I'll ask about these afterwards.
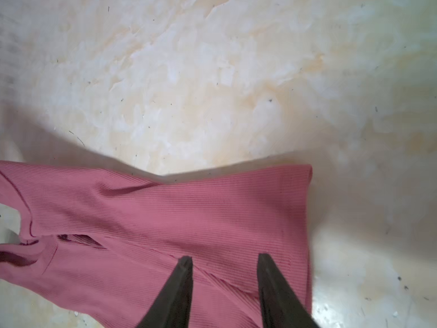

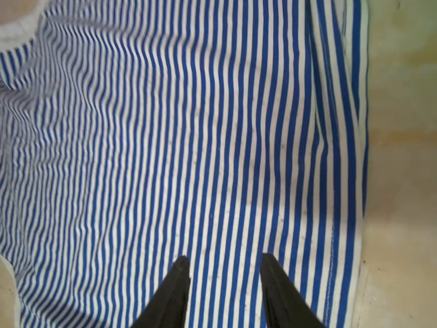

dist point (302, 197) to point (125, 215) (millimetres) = 176
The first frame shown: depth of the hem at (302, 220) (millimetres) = 136
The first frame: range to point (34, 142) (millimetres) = 332
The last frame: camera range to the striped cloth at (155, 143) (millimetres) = 194
